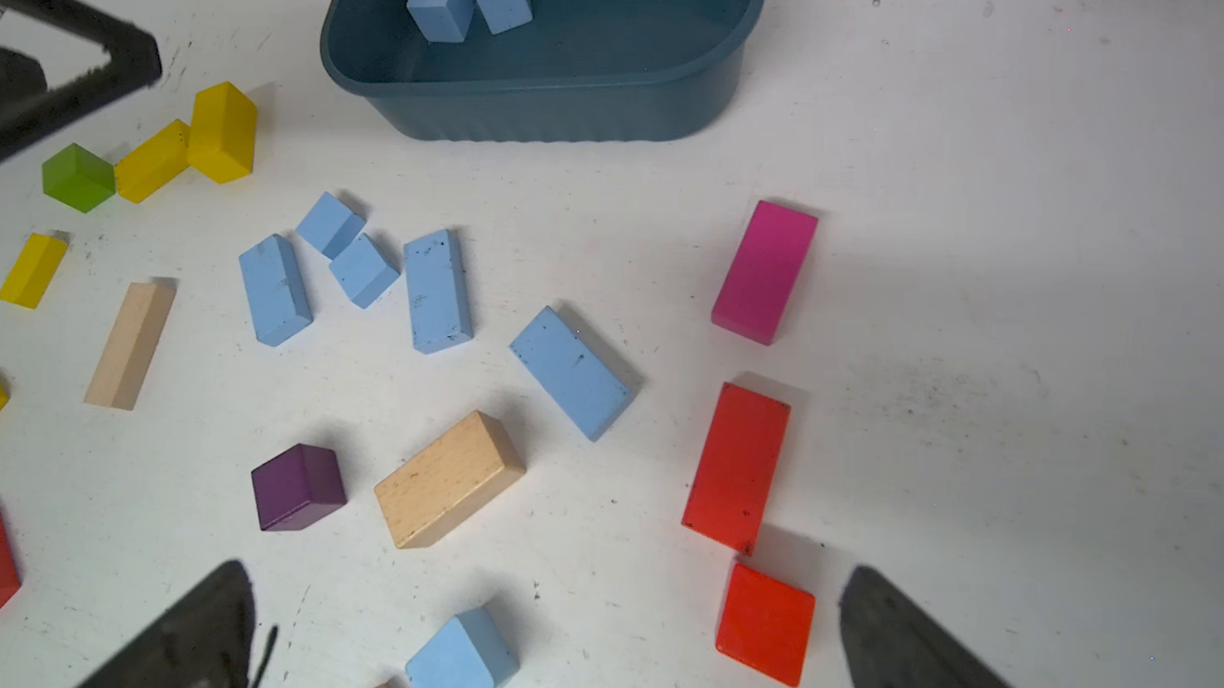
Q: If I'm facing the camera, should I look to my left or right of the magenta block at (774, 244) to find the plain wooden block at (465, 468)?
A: right
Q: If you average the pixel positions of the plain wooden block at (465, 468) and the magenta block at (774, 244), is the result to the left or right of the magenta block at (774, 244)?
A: left
